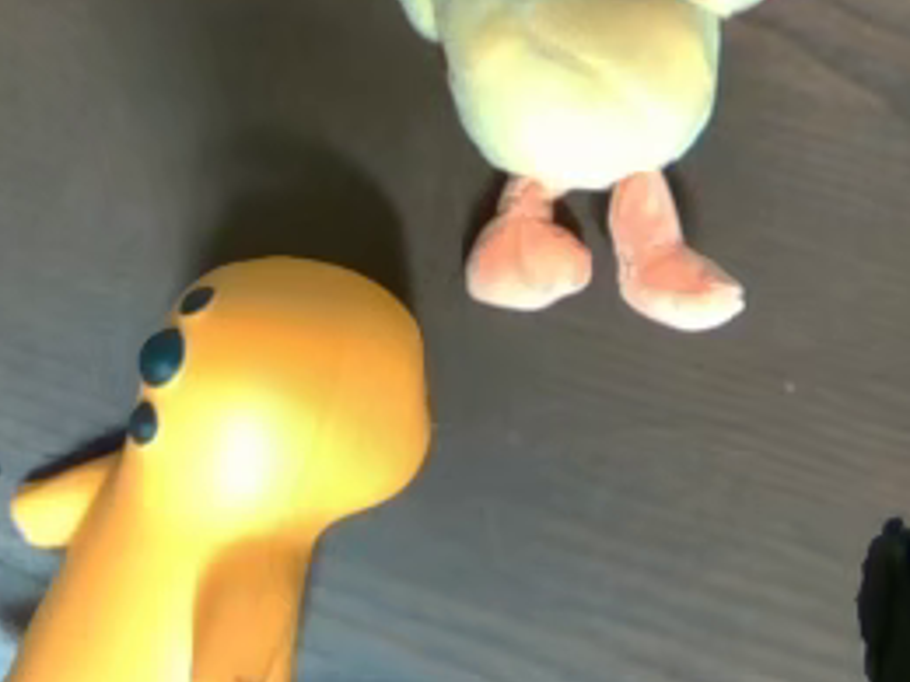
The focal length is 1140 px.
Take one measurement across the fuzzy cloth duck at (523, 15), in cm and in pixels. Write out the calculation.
Physical span ≈ 8.2 cm
Endpoints: (402, 2), (718, 36)
Span in pixels = sqrt((718 - 402)^2 + (36 - 2)^2) = 318 px
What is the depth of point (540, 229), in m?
0.296
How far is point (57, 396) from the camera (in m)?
0.299
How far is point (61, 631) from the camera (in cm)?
23.7
